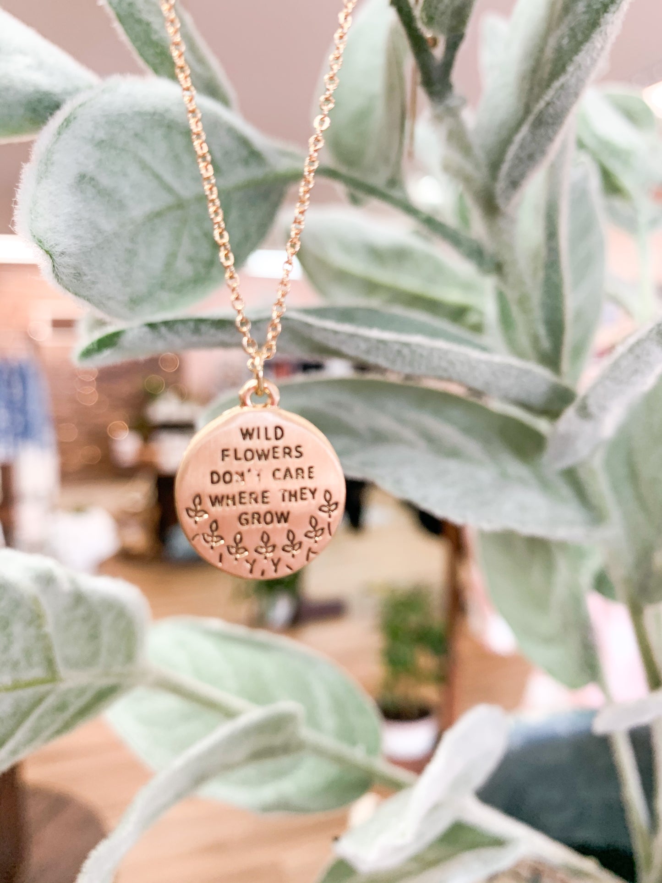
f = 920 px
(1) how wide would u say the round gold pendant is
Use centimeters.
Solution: 2.0
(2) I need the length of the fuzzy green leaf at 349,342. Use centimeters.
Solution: 5.3
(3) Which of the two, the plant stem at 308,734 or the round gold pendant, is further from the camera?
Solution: plant stem
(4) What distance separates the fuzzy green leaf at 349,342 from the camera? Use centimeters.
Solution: 9.9
